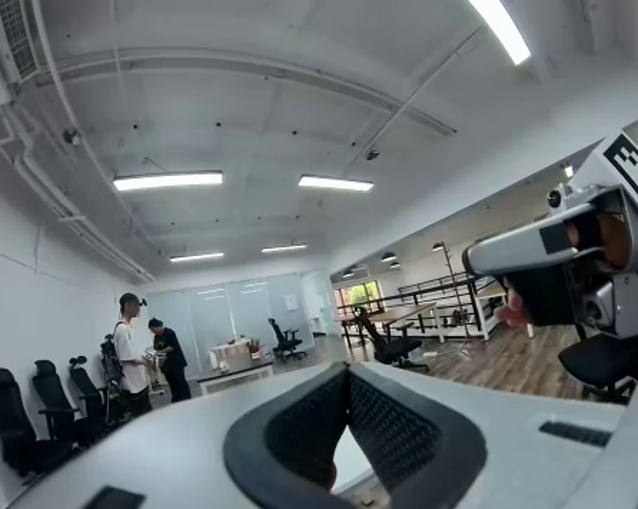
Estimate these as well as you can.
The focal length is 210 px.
(1) From where the camera is, is pixel [243, 323] the more distant one compared to pixel [431, 189]? True or false?
Solution: true
(2) Work out how far pixel [309, 95] is from the camera's viewpoint.
Solution: approx. 2.30 meters
(3) What's the z-distance of pixel [168, 218] from the camera?
Solution: approx. 4.25 meters
